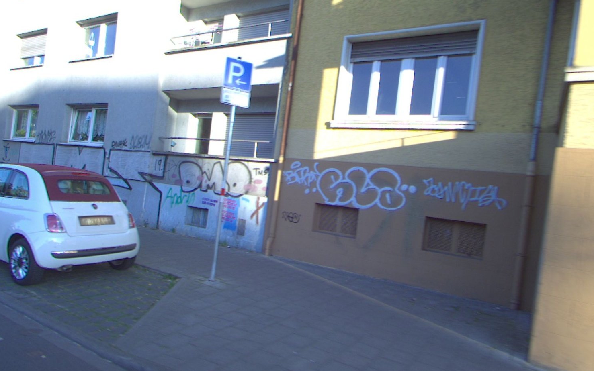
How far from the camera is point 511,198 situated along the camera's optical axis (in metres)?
6.52

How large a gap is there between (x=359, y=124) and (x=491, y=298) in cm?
385

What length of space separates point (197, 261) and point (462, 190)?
15.9 ft

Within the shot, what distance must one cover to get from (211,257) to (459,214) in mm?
4695

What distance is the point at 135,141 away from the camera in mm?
11520

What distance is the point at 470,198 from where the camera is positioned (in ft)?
22.4

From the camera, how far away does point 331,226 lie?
8368 millimetres

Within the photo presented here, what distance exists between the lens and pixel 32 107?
595 inches

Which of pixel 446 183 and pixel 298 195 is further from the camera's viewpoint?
pixel 298 195

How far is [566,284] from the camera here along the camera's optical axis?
13.1ft

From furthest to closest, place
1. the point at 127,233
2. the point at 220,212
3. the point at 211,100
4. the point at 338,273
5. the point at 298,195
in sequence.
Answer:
the point at 211,100, the point at 220,212, the point at 298,195, the point at 338,273, the point at 127,233

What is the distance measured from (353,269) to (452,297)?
1.88 metres

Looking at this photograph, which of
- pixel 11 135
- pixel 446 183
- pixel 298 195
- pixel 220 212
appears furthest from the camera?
pixel 11 135

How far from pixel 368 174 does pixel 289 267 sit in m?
2.33

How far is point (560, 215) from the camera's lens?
406 cm

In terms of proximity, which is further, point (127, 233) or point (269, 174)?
point (269, 174)

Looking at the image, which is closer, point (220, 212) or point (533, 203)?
point (533, 203)

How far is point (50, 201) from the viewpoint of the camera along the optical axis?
510 cm

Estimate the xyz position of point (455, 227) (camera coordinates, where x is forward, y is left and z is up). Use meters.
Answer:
(7.12, -2.84, -0.72)

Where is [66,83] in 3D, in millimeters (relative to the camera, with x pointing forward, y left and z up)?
(13681, 7960, 3374)

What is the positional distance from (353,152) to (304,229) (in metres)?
1.87

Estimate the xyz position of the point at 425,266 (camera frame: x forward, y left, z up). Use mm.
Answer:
(7115, -2305, -1403)

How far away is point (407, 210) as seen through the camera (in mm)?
7362
